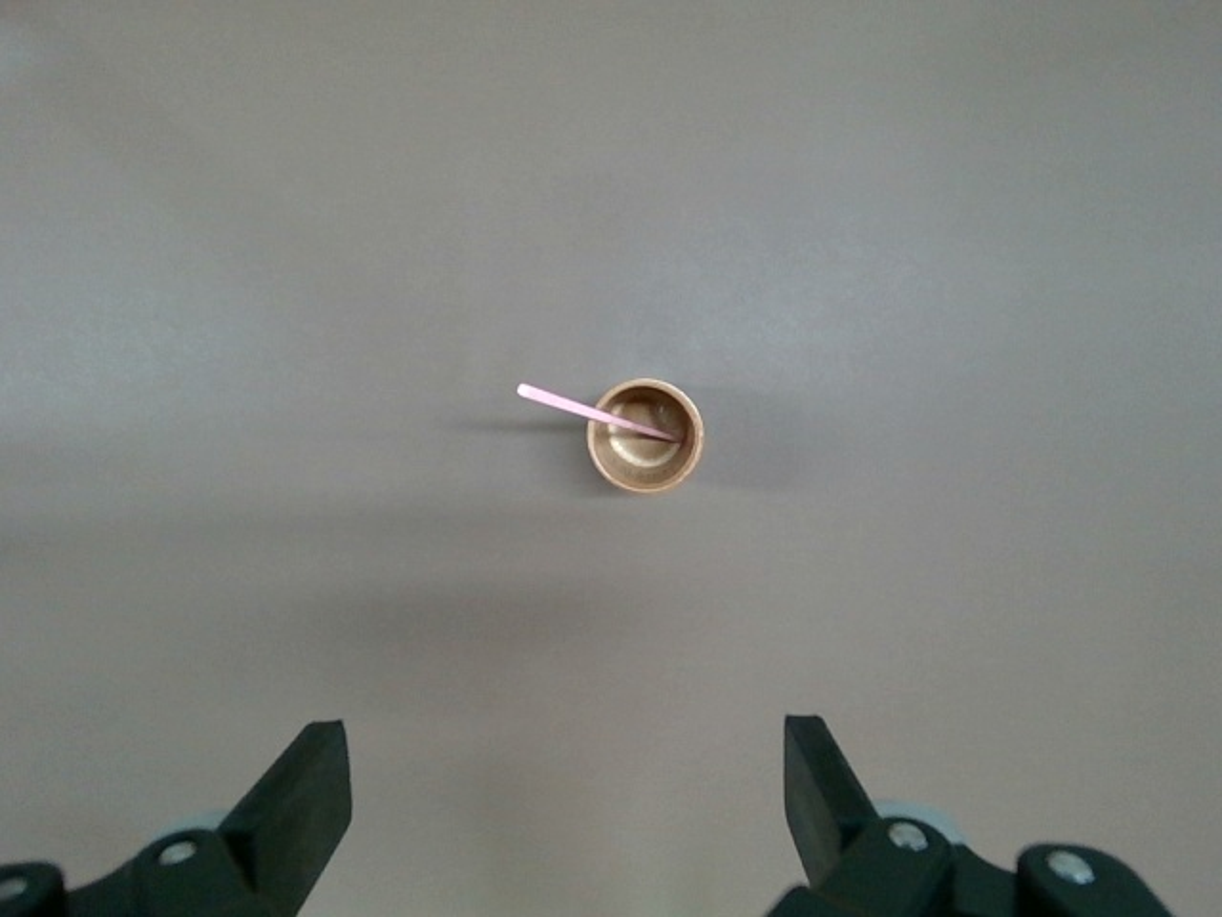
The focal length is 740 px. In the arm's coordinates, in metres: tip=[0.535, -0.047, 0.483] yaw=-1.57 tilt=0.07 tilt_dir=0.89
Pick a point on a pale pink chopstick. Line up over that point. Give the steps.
Pale pink chopstick: pixel (608, 419)
Where the gripper would land: (629, 489)
Gap right in the image ~ -0.012 m
Gap up in the image ~ 0.063 m
Image right, in the arm's axes = (cos(yaw), sin(yaw)) = (cos(-1.57), sin(-1.57)) = (0.001, -1.000)
Image up, in the arm's axes = (-sin(yaw), cos(yaw)) = (1.000, 0.001)
Move = gap right * image right + gap up * image up = -0.012 * (0.001, -1.000) + 0.063 * (1.000, 0.001) = (0.063, 0.012) m
New position = tip + move = (0.535, -0.047) + (0.063, 0.012) = (0.598, -0.035) m
Length of the move = sqrt(0.063**2 + 0.012**2) = 0.064 m
Lined up before moving (within 0.02 m)? 0.064 >= 0.02, so no
